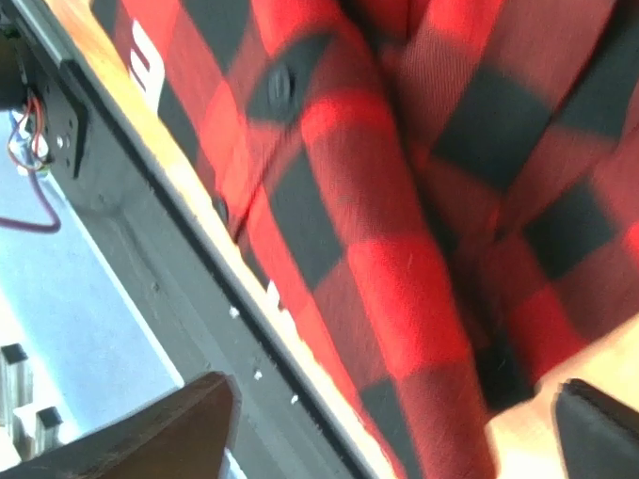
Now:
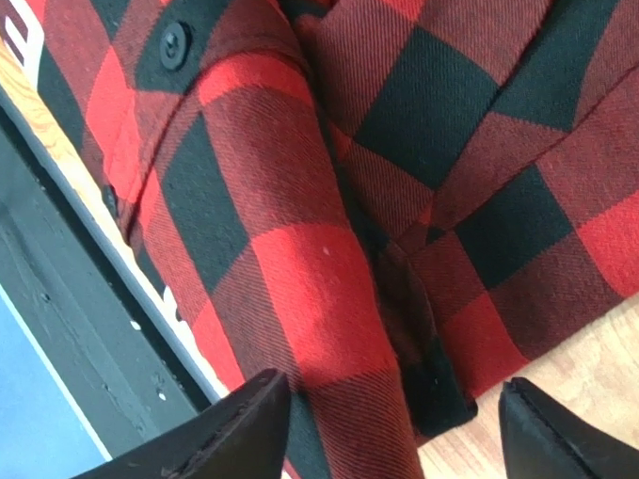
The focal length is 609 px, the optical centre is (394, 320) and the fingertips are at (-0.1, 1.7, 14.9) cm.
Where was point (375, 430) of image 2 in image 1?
[452, 409]
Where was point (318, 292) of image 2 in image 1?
[403, 294]
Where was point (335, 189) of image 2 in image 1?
[417, 207]
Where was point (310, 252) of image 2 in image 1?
[396, 261]
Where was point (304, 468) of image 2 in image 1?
[392, 438]
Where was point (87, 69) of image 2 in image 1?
[202, 99]
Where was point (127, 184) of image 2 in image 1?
[237, 198]
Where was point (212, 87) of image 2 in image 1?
[312, 124]
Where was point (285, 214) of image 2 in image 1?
[375, 229]
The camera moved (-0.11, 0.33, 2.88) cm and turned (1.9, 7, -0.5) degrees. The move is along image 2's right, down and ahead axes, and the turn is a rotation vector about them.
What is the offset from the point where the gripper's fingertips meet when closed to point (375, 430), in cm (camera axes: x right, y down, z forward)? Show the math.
Same point in image 1: (452, 409)
Lens distortion: small
Corrected for the turn = (452, 409) rotated by (-1.9, -7, 0.5) degrees = (377, 430)
Parallax in x = 377 − 375 = 2 px, too small to triangulate
Estimated depth ≈ 14.8 cm
Right of the camera = (x − centre x) × depth / focal length = (375 − 394) × 14.8 / 609 = -0.5 cm
Down from the camera = (y − centre y) × depth / focal length = (430 − 320) × 14.8 / 609 = 2.7 cm
Offset = (right, down, depth) − fingertips = (-0.5, 2.7, 14.8) − (-0.1, 1.7, 14.9) = (-0.4, 1.0, -0.1) cm
Between the fingers? yes
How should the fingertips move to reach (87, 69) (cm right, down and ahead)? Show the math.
Same point in image 1: (202, 99)
Lens distortion: small
Corrected for the turn = (202, 99) rotated by (-1.9, -7, 0.5) degrees = (121, 110)
Parallax in y = 110 − 69 = 41 px
Pixels from centre = 110 − 320 = -210 px
Depth = (focal length × move down − pixels from centre × move ahead) / parallax = (609 × 0.33 − (-210) × 2.88) / 41 = (200.97 − (-604.8)) / 41 = 805.77 / 41 = 19.7 cm
Right of the camera ≈ -10.1 cm
Down from the camera ≈ -8.2 cm
Offset = (right, down, depth) − fingertips = (-10.1, -8.2, 19.7) − (-0.1, 1.7, 14.9) = (-10.0, -9.9, 4.8) cm
Between the fingers? no
